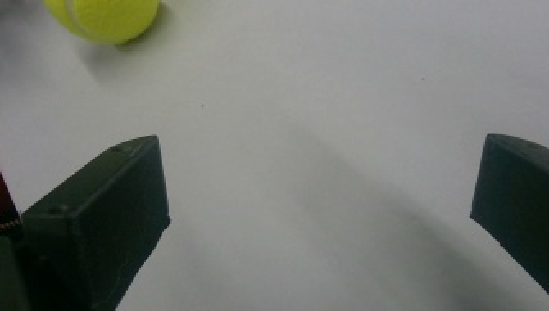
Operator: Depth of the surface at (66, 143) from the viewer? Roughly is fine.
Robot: About 22 centimeters from the camera.
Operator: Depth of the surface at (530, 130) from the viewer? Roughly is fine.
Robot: About 13 centimeters from the camera.
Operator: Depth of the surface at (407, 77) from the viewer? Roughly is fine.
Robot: About 16 centimeters from the camera.
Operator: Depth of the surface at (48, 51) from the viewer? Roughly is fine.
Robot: About 28 centimeters from the camera.
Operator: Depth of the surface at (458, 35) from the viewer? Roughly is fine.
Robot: About 16 centimeters from the camera.
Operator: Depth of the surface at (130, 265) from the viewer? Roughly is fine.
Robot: About 8 centimeters from the camera.
